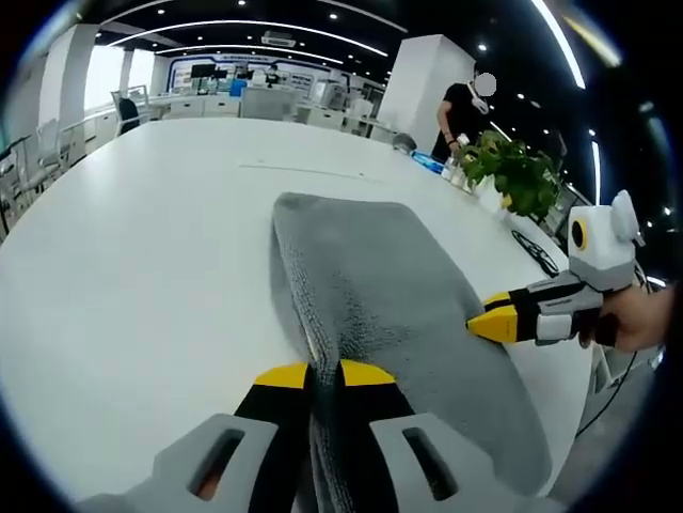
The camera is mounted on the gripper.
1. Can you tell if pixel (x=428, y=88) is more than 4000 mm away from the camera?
No.
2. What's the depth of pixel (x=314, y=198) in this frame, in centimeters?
25 cm.
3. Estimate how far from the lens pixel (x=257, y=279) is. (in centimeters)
17 cm.
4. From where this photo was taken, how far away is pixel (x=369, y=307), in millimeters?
147 mm.
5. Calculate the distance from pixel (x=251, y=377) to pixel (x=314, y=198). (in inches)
8 in.
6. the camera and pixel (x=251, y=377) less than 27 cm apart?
Yes.
